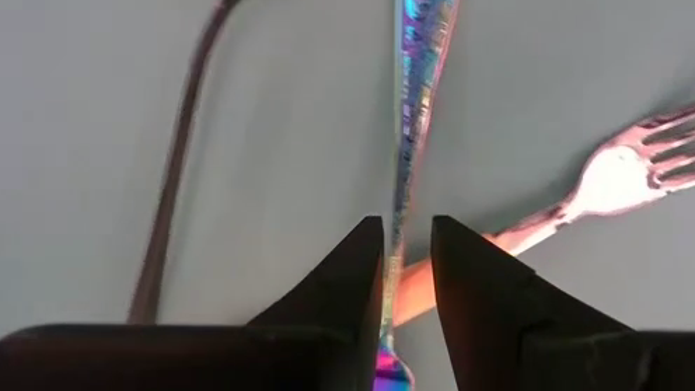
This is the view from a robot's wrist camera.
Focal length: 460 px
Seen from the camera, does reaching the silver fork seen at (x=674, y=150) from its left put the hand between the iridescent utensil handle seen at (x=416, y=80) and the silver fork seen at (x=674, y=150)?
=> yes
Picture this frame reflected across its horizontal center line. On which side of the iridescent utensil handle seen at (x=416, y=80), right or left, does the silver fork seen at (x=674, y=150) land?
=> right
